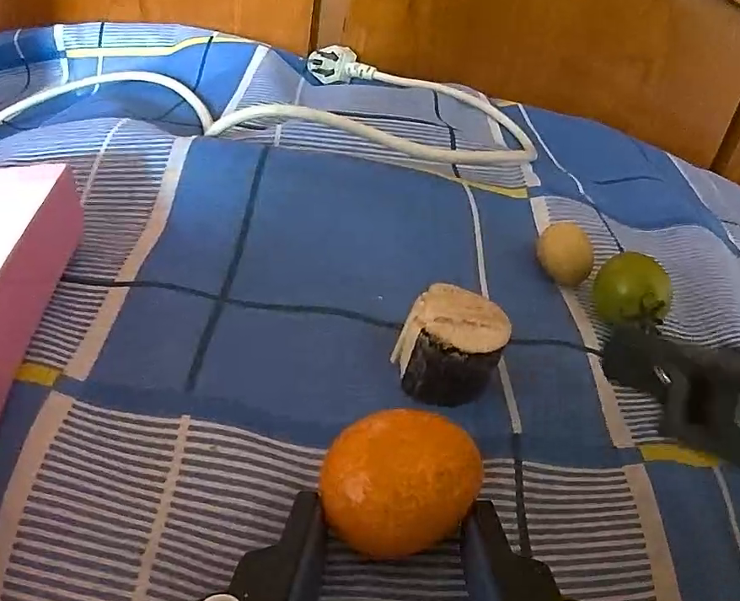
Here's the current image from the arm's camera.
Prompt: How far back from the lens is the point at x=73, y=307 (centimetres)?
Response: ~15.3 centimetres

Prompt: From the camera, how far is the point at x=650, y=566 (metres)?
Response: ~0.113 metres

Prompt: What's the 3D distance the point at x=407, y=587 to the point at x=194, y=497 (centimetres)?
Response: ~5.5 centimetres

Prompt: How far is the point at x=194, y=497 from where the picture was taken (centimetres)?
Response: ~11.2 centimetres

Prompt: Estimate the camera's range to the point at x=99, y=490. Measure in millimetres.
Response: ~107 millimetres

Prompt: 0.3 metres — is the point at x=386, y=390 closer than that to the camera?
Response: Yes

